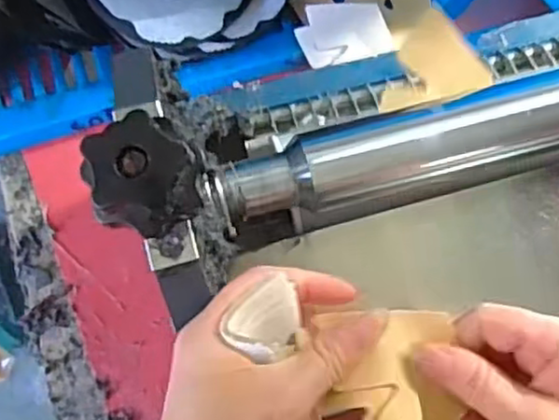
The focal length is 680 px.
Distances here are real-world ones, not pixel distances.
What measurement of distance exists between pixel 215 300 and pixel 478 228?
0.230 meters

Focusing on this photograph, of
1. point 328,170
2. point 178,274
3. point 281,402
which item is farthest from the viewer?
point 328,170

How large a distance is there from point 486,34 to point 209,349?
1.017 ft

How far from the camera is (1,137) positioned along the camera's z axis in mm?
551

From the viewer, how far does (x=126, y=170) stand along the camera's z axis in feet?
0.786

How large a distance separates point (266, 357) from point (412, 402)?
68 mm

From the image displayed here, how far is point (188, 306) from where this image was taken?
0.972 feet

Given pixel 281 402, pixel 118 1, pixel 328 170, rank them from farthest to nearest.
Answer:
pixel 118 1
pixel 328 170
pixel 281 402

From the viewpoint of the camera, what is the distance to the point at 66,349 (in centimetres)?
55.1

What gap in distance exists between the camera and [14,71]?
55.8 centimetres

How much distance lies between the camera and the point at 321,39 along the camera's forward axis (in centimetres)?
55.7

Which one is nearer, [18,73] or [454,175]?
[454,175]

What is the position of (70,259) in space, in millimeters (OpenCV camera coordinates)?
(-168, 40, 559)

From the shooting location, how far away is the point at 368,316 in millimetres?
285

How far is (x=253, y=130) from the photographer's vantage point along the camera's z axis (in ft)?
1.382

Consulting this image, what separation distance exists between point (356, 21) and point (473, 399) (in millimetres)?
358

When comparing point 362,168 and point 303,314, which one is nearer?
point 303,314

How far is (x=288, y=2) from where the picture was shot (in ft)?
1.905

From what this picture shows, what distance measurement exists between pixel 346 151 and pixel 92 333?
0.304 metres

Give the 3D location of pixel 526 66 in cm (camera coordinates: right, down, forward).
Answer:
(15.8, -9.1, 42.7)

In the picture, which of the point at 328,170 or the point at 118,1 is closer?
the point at 328,170

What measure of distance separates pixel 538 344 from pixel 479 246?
0.187 m

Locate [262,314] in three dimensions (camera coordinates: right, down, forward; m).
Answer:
(-0.007, 0.044, 0.288)
